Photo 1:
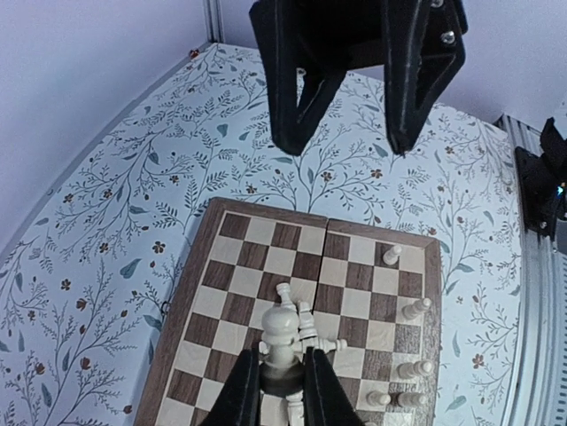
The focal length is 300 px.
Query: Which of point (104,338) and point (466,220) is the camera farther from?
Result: point (466,220)
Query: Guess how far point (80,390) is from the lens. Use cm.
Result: about 24.6 cm
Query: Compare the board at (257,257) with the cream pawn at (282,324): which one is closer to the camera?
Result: the cream pawn
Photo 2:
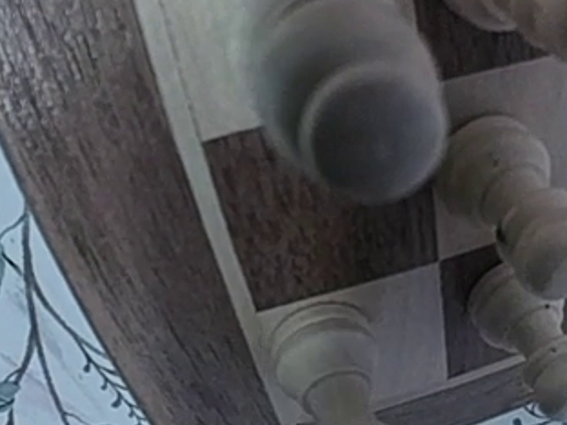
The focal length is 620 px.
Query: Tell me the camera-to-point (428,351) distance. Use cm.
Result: about 10.7 cm
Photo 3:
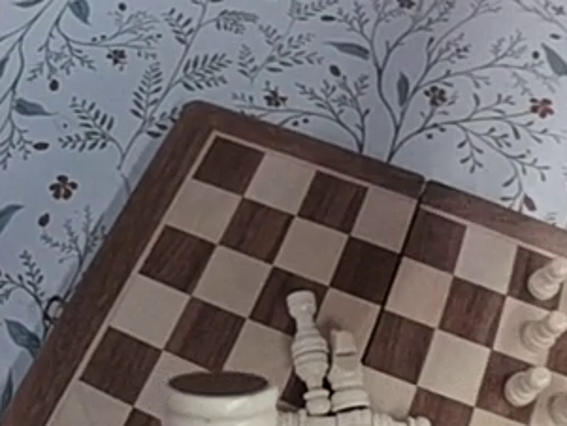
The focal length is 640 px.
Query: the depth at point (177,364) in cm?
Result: about 29.0 cm
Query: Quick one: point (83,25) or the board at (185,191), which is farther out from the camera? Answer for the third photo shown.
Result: point (83,25)
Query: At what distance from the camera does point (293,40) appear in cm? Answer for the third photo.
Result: about 42.7 cm
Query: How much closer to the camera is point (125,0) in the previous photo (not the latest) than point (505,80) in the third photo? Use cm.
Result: 35.1 cm
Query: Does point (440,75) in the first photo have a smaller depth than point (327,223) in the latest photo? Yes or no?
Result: yes
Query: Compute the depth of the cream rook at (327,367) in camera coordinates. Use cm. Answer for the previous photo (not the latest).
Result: about 9.3 cm
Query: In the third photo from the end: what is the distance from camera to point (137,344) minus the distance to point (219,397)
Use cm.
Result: about 21.9 cm
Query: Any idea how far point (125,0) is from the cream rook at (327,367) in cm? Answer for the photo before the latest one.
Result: about 6.0 cm
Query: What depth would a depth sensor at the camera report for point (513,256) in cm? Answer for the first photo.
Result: about 34.8 cm
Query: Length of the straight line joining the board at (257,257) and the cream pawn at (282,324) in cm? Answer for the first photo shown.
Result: about 24.0 cm
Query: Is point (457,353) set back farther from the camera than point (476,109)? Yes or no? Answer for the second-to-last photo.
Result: yes
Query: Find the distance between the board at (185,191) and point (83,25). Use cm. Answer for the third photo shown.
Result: about 17.9 cm
